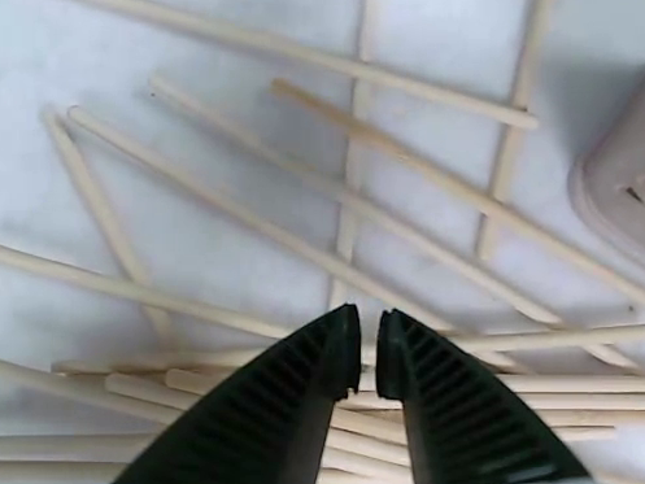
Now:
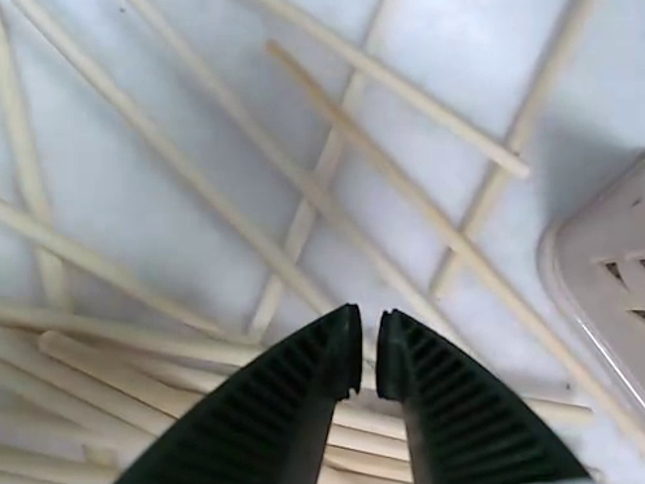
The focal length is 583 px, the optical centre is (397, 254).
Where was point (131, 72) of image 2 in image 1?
[175, 144]
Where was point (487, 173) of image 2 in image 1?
[501, 134]
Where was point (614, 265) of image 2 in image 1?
[631, 189]
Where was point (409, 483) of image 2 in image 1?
hidden
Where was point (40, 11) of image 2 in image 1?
[92, 118]
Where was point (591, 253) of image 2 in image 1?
[614, 182]
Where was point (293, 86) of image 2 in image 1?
[307, 112]
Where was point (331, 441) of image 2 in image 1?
hidden
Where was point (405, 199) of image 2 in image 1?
[431, 180]
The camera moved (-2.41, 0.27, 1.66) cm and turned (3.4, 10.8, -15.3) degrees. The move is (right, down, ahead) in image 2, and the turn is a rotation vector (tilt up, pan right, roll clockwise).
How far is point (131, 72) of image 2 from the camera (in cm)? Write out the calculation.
In image 1: (175, 144)
Lens distortion: small
With the camera's turn undone = (175, 144) rotated by (-3.4, -10.8, 15.3) degrees = (80, 97)
Disparity in x = 80 − 131 = -51 px
Pixels from centre = 80 − 397 = -317 px
Depth = (focal length × move right − pixels from centre × move ahead) / disparity = (583 × (-2.41) − (-317) × 1.66) / (-51) = (-1405.03 − (-526.22)) / (-51) = -878.81 / (-51) = 17.2 cm
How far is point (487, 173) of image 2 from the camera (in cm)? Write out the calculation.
In image 1: (501, 134)
Lens distortion: small
With the camera's turn undone = (501, 134) rotated by (-3.4, -10.8, 15.3) degrees = (413, 188)
Disparity in x = 413 − 487 = -74 px
Pixels from centre = 413 − 397 = 16 px
Depth = (focal length × move right − pixels from centre × move ahead) / disparity = (583 × (-2.41) − 16 × 1.66) / (-74) = (-1405.03 − 26.56) / (-74) = -1431.59 / (-74) = 19.3 cm
